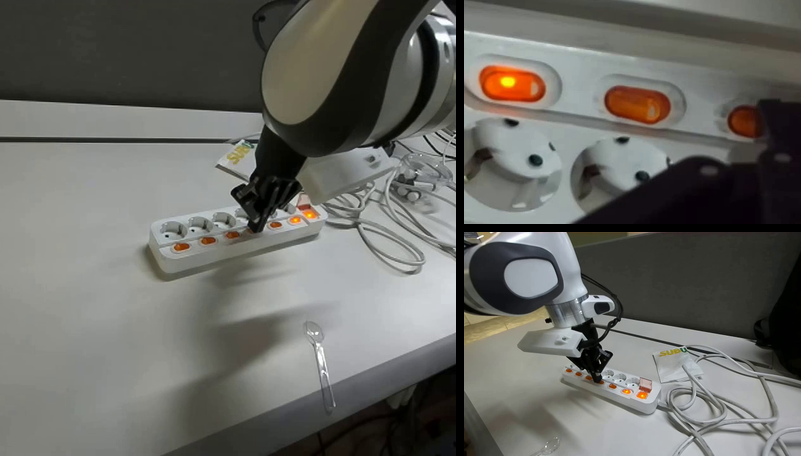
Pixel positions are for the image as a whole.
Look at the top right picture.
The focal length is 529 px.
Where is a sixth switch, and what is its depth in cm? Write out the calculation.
Position in the image: (511, 83)
Endpoints: (479, 82), (546, 87)
Span in pixels = sqrt((546 - 479)^2 + (87 - 82)^2) = 67 px
True span: about 2.3 cm
Distance from the camera = focal length * true span / span in pixels = 529 * 2.3 / 67 = 18.2 cm
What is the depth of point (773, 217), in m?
0.097
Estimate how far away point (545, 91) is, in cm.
17.8
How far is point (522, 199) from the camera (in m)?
0.199
